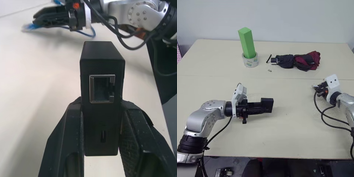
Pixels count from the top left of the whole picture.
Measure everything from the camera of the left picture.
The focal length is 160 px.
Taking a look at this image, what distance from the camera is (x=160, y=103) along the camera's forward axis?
319 millimetres

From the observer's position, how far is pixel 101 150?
0.290 ft

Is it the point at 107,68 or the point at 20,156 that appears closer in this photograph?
the point at 107,68

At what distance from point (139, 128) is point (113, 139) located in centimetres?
2.3

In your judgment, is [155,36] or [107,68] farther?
[155,36]

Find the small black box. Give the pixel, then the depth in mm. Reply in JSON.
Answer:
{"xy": [100, 72], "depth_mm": 76}

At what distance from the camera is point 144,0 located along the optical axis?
0.279m

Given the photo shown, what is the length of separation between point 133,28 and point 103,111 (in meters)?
0.354

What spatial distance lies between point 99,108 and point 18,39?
29.0 cm

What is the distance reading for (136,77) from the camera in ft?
1.188

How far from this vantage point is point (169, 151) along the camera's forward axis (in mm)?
59

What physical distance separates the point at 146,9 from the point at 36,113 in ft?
0.854

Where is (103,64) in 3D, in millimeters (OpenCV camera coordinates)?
(7, -12, 76)

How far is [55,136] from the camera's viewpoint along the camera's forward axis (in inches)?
2.54

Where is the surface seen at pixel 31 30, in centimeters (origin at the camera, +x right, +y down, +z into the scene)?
(-12.9, -13.1, 34.8)

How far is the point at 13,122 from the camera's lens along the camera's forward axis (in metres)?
0.178

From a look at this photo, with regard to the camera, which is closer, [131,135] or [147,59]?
[131,135]

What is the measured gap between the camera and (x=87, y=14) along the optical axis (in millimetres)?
295
